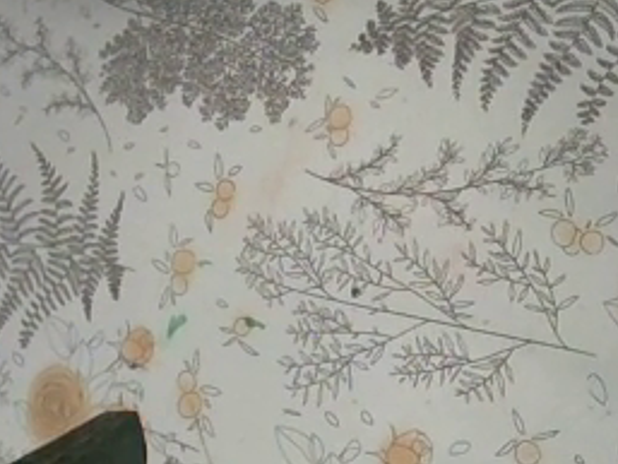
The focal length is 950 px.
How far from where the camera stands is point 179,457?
400 mm

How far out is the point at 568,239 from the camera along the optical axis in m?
0.318

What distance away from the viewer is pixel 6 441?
461 mm

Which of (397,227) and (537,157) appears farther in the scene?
(397,227)

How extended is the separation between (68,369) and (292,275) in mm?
130

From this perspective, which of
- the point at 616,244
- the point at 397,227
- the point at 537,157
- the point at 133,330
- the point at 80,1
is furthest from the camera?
the point at 80,1

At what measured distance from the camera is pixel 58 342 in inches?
17.69

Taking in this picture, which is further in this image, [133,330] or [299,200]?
[133,330]

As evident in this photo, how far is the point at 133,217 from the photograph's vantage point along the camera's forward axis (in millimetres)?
433

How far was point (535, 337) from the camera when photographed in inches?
12.58

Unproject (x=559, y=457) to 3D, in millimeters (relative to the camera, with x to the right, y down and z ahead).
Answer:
(84, 76, 309)

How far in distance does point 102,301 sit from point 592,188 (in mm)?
229

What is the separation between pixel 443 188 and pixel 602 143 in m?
0.061

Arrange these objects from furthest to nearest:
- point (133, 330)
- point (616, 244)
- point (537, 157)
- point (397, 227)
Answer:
point (133, 330)
point (397, 227)
point (537, 157)
point (616, 244)

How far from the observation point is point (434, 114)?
354 millimetres

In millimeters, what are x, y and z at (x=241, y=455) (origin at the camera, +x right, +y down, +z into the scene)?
(-27, 91, 382)

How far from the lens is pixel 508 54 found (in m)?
0.341

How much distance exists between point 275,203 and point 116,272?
0.297ft

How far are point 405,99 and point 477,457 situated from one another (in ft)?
0.448

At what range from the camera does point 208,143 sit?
414mm

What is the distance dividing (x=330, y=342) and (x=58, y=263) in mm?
157

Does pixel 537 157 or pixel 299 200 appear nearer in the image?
pixel 537 157

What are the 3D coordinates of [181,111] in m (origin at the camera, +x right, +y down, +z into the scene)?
(-0.055, -0.052, 0.425)
